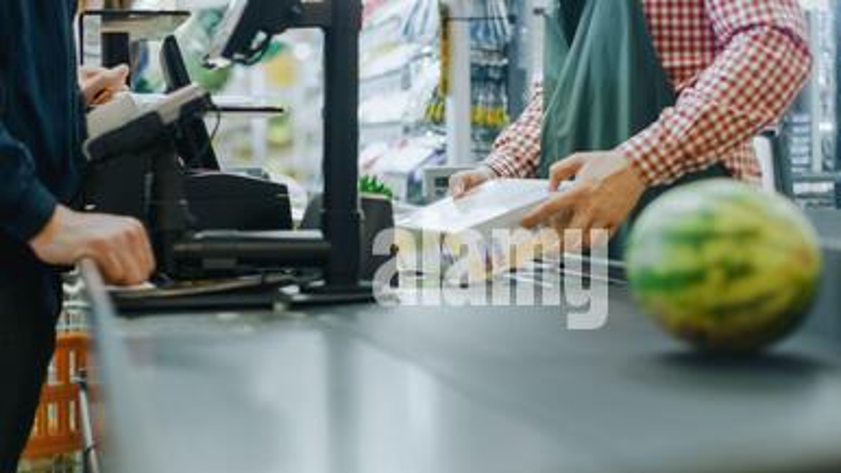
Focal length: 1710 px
From the image, the width of the green striped watermelon is estimated at 0.23 m.
